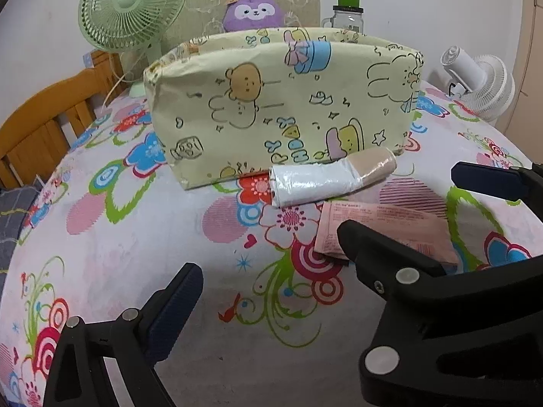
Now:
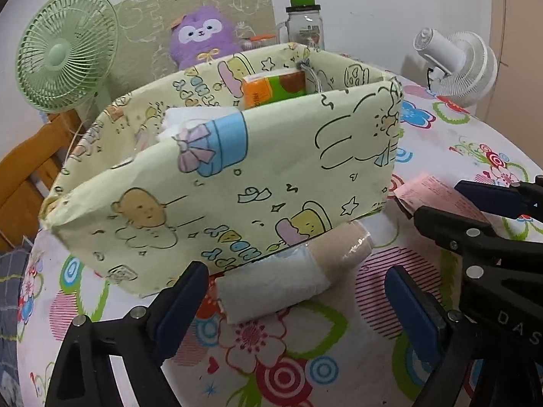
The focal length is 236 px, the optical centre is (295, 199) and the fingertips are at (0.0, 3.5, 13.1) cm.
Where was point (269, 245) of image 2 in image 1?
[316, 151]
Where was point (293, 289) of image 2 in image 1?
[332, 183]
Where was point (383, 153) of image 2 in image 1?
[407, 102]
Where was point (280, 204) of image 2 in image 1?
[336, 113]
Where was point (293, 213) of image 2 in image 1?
[341, 125]
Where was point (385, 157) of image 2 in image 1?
[408, 105]
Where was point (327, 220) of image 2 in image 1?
[362, 142]
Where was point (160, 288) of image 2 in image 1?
[213, 176]
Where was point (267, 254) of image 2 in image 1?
[312, 161]
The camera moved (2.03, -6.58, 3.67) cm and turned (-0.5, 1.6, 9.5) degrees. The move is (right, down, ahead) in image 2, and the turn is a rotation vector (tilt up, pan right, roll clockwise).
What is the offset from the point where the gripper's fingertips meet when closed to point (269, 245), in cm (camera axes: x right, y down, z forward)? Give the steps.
Match in image 1: (316, 151)
Lens distortion: small
Without the rotation = (316, 151) rotated by (0.5, -1.6, -9.5) degrees = (301, 147)
Parallax in y = 147 - 245 = -98 px
Pixels from centre = 147 - 199 = -52 px
Depth = (focal length * move down - pixels from centre * move ahead) / parallax = (236 * (-6.58) - (-52) * 3.67) / (-98) = (-1552.88 - (-190.84)) / (-98) = -1362.04 / (-98) = 13.9 cm
Right of the camera = (x - centre x) * depth / focal length = (269 - 295) * 13.9 / 236 = -1.5 cm
Down from the camera = (y - centre y) * depth / focal length = (245 - 199) * 13.9 / 236 = 2.7 cm
Offset = (right, down, depth) - fingertips = (-1.5, 2.7, 13.9) - (0.0, 3.5, 13.1) = (-1.5, -0.8, 0.8) cm
Between the fingers? maybe
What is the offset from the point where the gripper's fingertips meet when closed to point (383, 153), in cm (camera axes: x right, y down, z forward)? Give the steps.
Match in image 1: (407, 102)
Lens distortion: too large to triangulate
Depth by eye: about 12.5 cm
Right of the camera: about 5.0 cm
Down from the camera: about -2.6 cm
Offset = (right, down, depth) - fingertips = (5.0, -2.6, 12.5) - (0.0, 3.5, 13.1) = (5.0, -6.1, -0.6) cm
Between the fingers? no
